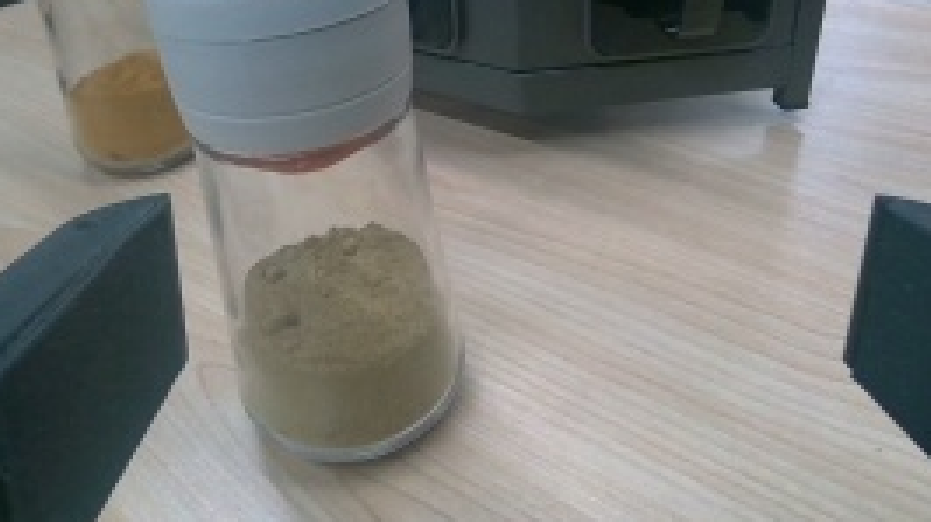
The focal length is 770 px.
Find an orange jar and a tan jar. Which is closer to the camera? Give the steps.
Orange jar: at (92, 19), depth ≈ 36.0 cm
Tan jar: at (309, 190), depth ≈ 18.5 cm
Depths: 18.5 < 36.0
Closer to the camera: tan jar
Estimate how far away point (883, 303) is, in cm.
9.3
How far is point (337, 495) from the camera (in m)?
0.22
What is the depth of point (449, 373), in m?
0.23
